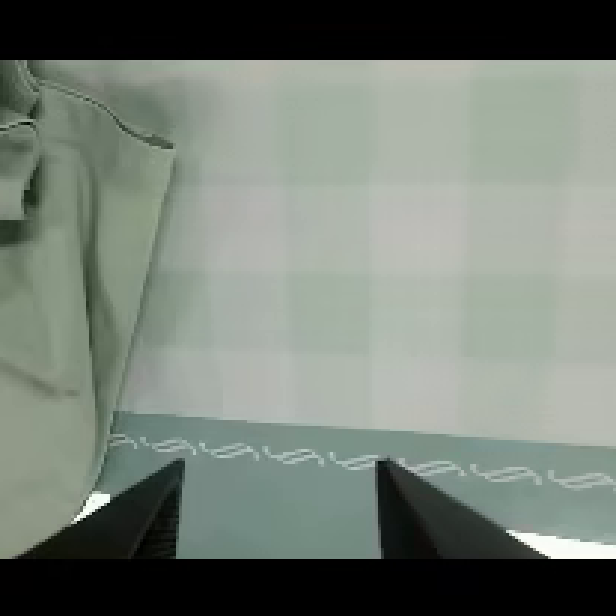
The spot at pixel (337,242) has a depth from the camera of 323 mm.
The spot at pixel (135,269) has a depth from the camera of 339 mm.
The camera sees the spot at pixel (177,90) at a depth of 313 mm.
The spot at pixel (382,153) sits 308 mm from the camera.
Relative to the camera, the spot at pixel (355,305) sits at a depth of 330 mm.
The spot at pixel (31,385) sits 371 mm from the camera.
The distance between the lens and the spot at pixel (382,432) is 348 mm.
